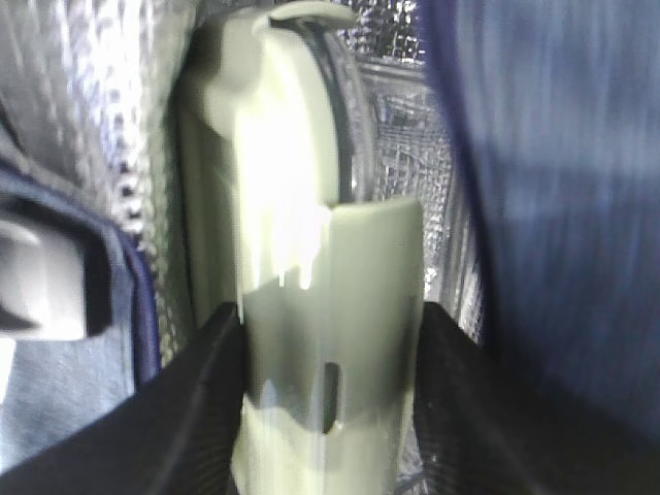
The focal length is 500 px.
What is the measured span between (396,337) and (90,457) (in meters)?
0.054

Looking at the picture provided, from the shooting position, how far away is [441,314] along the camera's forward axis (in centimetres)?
10.7

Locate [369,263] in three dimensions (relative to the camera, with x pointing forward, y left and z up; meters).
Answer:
(0.088, -0.007, -0.006)

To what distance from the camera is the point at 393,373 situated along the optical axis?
0.324ft

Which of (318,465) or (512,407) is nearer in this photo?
(512,407)

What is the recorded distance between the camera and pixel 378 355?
0.095m

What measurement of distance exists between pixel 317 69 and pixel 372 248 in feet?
0.104

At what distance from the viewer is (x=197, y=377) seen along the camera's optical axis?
0.273 feet

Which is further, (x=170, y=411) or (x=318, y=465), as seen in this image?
(x=318, y=465)

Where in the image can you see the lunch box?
(299, 268)

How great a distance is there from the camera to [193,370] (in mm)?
86

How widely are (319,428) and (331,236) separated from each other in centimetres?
4.0

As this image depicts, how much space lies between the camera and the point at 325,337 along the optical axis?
0.299ft

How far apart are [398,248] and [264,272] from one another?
26 millimetres

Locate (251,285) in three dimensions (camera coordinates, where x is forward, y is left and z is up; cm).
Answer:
(10.0, 1.6, -1.1)

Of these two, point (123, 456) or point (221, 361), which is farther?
point (221, 361)

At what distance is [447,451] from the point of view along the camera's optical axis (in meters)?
0.087

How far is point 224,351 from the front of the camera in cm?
9.3
